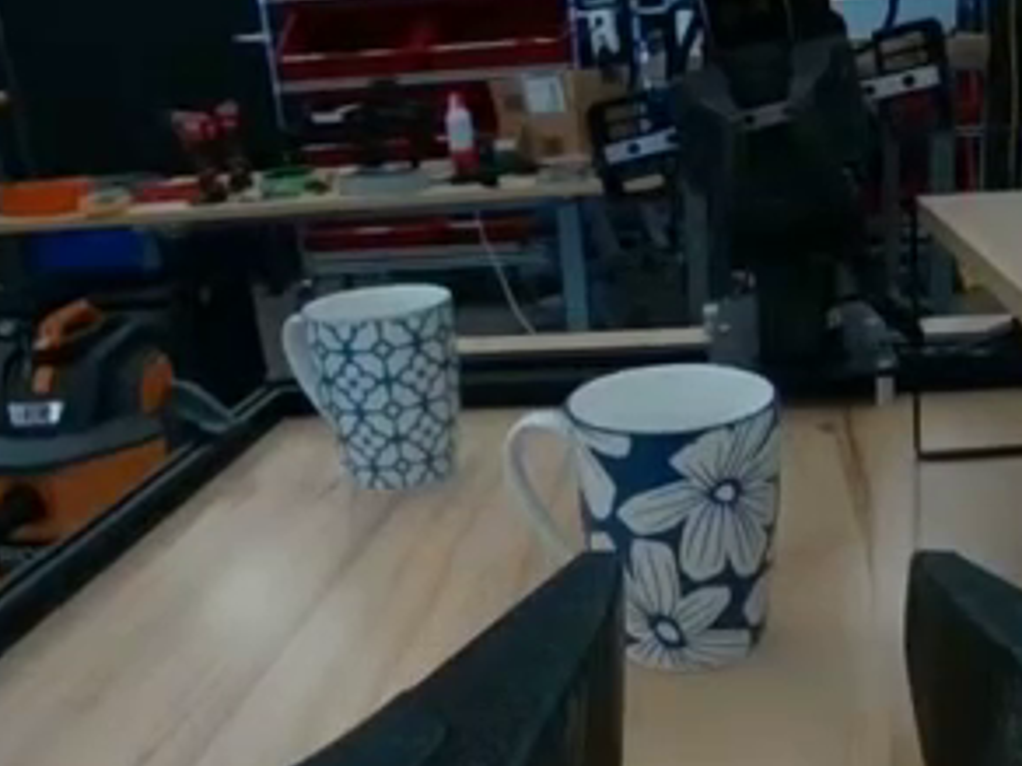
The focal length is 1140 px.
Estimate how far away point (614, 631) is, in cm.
9.2
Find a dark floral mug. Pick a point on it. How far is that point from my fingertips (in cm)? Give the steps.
Where the fingertips would meet: pixel (789, 616), depth ≈ 11.0 cm
Dark floral mug: pixel (677, 505), depth ≈ 42.1 cm
Ahead = object depth − fingertip depth = 42.1 − 11.0 = 31.1 cm
Right of the fingertips ≈ -1.3 cm
Down from the fingertips ≈ 1.3 cm
Total distance = √(ahead² + right² + down²) = √(31.1² + (-1.3)² + 1.3²) = 31.2 cm
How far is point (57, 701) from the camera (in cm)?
46.3
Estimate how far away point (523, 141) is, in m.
2.950
